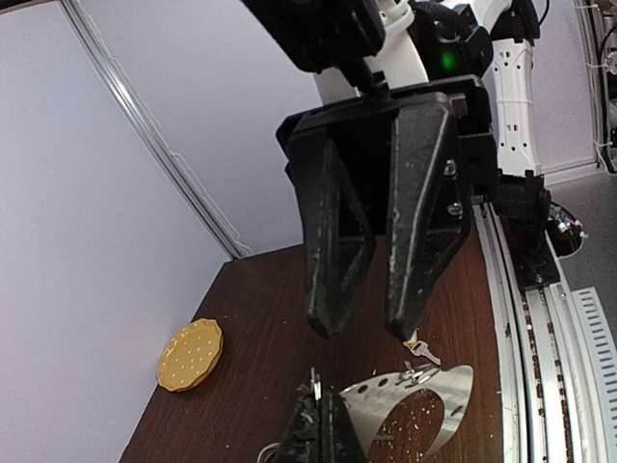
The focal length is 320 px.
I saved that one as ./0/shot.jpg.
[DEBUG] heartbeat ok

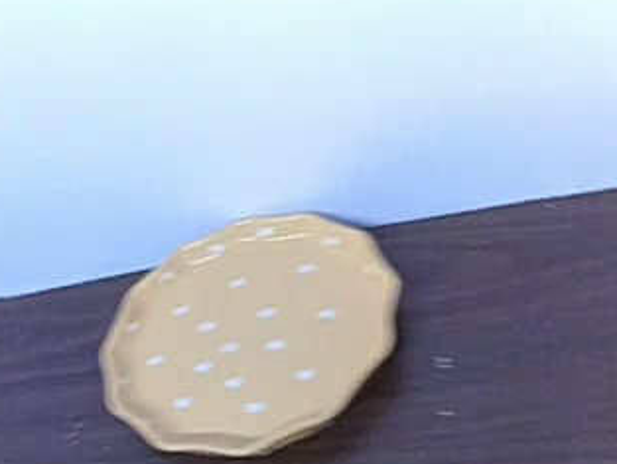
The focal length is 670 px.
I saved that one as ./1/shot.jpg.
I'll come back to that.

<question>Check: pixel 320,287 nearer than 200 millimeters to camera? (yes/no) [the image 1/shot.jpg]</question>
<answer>No</answer>
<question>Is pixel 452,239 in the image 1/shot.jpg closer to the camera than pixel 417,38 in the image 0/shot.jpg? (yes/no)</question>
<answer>No</answer>
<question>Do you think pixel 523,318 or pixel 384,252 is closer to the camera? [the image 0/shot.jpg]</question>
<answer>Pixel 523,318</answer>
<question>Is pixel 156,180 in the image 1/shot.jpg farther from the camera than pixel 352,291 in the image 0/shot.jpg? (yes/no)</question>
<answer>Yes</answer>
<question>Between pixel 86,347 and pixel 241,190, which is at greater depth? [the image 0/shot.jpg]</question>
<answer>Pixel 241,190</answer>
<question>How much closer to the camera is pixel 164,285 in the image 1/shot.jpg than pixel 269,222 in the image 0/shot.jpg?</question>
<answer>416 millimeters</answer>
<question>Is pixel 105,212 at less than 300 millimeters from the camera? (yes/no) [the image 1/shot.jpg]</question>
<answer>No</answer>
